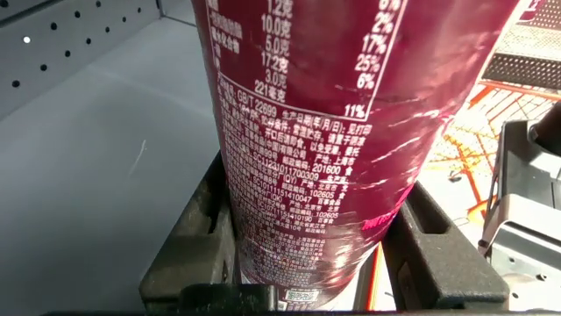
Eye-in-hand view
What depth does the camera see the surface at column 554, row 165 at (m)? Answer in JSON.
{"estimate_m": 0.416}
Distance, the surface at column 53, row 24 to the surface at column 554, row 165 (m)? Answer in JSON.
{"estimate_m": 0.628}
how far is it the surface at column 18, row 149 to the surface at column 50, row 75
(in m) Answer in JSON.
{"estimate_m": 0.078}
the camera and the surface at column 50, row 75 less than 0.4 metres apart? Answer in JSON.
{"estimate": true}
